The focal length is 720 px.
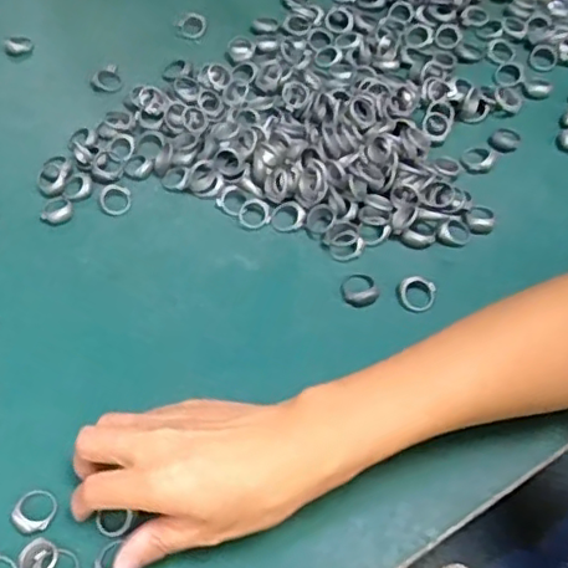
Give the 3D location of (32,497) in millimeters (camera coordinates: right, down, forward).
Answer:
(-141, 120, 391)

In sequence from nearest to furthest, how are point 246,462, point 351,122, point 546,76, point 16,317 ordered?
point 246,462
point 16,317
point 351,122
point 546,76

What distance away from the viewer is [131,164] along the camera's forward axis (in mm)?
527

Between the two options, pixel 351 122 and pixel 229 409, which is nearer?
pixel 229 409

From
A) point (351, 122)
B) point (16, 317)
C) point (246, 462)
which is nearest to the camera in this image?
point (246, 462)

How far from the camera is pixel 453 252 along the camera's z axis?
494 mm

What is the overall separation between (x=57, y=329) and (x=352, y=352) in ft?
0.622

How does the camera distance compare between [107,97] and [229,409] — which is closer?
[229,409]

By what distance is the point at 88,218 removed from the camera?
499mm

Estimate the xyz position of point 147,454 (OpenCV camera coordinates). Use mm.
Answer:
(-68, 84, 350)

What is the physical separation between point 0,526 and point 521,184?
1.345ft

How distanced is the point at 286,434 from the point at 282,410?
0.049 ft

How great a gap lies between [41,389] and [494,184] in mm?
342

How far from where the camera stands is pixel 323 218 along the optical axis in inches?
19.63

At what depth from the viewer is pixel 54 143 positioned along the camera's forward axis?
53.5 centimetres

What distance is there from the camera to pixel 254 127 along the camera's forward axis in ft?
1.743

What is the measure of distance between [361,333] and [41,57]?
0.364 meters

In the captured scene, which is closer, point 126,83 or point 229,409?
point 229,409

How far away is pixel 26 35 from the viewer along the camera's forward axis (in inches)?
24.03

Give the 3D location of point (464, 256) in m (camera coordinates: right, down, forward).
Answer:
(0.120, -0.018, 0.494)

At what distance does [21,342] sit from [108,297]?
6.2 cm

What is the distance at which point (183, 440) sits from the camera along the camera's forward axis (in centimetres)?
35.1

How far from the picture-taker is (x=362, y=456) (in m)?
0.359
